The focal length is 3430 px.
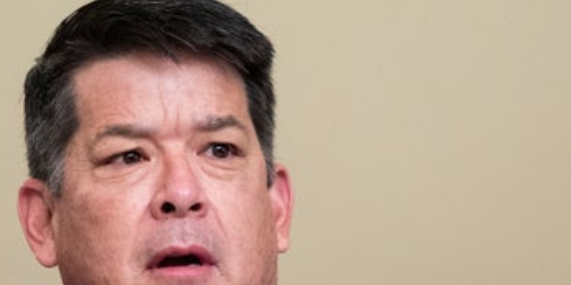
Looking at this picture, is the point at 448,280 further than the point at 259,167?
Yes

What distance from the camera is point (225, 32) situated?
5.46 metres

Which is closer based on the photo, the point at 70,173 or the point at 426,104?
the point at 70,173

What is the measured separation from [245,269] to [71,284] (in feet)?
1.27

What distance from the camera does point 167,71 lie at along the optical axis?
5394 millimetres

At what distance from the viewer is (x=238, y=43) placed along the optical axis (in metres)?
5.47

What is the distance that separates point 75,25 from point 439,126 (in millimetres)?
1988

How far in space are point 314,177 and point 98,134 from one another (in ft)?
6.88

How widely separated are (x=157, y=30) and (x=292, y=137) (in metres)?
2.14

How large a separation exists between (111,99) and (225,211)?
30 cm

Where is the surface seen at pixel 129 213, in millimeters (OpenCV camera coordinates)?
(-239, 109, 5257)

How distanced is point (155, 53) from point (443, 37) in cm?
216

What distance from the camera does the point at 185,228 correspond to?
5165mm

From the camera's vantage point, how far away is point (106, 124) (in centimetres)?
542

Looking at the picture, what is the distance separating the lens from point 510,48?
7.48m

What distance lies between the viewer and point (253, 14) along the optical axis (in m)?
7.60

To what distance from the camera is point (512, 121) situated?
24.4ft

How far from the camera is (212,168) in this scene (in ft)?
17.5

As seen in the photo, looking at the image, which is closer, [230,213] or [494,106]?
[230,213]

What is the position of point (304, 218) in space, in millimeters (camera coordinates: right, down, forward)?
(41, 166, 7481)

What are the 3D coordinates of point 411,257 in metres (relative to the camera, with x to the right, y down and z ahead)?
(0.28, 0.25, 7.49)
